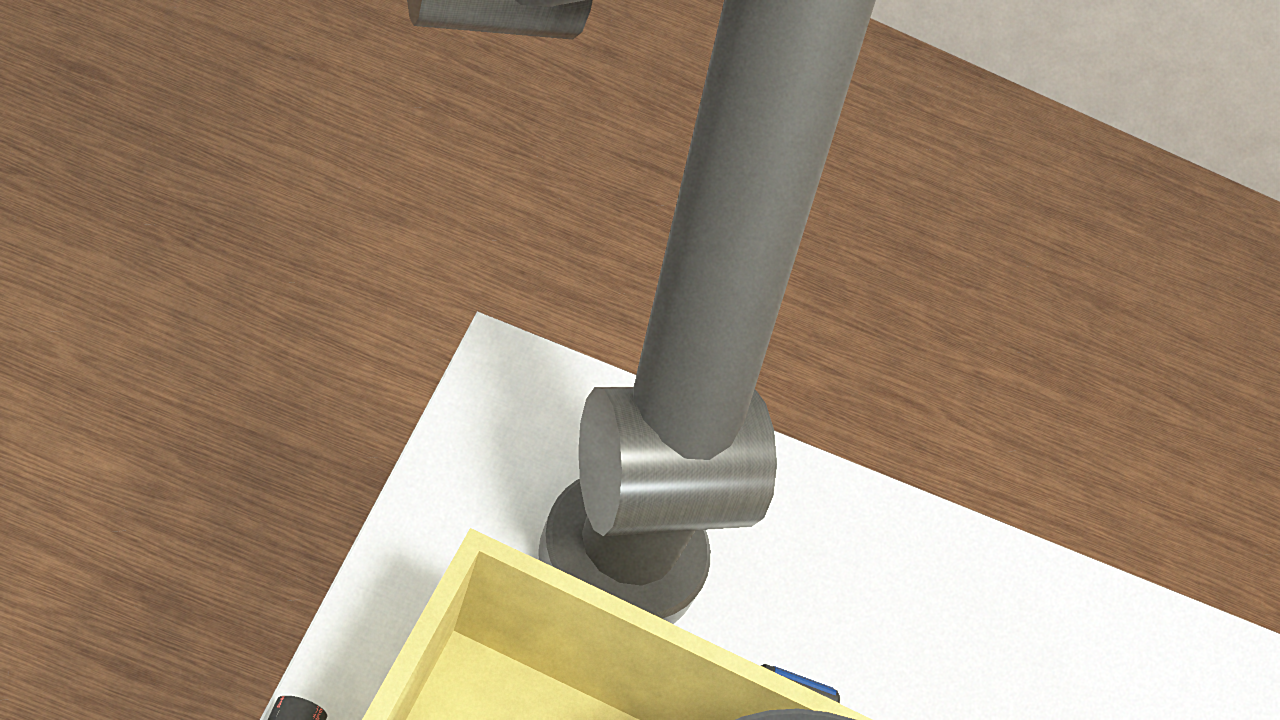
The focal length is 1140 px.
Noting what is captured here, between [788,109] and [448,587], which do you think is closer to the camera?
[788,109]

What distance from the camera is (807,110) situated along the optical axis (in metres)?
0.566

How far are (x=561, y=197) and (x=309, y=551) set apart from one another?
93.3 cm

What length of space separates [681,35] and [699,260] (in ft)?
7.502

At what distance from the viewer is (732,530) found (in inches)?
35.21

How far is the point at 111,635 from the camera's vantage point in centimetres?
158.4

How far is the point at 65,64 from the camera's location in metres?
2.203

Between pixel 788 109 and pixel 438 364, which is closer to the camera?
pixel 788 109

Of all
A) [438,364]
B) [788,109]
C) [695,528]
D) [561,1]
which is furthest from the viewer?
[438,364]

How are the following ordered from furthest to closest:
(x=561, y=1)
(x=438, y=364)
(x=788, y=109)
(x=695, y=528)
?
(x=438, y=364)
(x=695, y=528)
(x=561, y=1)
(x=788, y=109)

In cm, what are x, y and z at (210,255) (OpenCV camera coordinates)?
(-76.0, -18.5, 201.9)

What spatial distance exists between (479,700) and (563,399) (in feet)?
0.860

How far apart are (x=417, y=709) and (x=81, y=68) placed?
75.17 inches

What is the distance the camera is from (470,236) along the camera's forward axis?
2.207 meters

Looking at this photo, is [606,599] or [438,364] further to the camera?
[438,364]

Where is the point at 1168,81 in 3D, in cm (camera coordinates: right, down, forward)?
(134.7, -71.0, 290.7)

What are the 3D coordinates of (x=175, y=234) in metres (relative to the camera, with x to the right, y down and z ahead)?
(-0.825, -0.223, 2.027)

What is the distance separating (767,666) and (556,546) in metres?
0.173

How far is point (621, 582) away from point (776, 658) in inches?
5.29

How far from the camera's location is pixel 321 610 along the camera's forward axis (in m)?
0.770

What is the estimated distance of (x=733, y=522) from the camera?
730 mm

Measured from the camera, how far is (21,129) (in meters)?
2.079

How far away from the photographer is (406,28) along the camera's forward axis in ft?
8.305
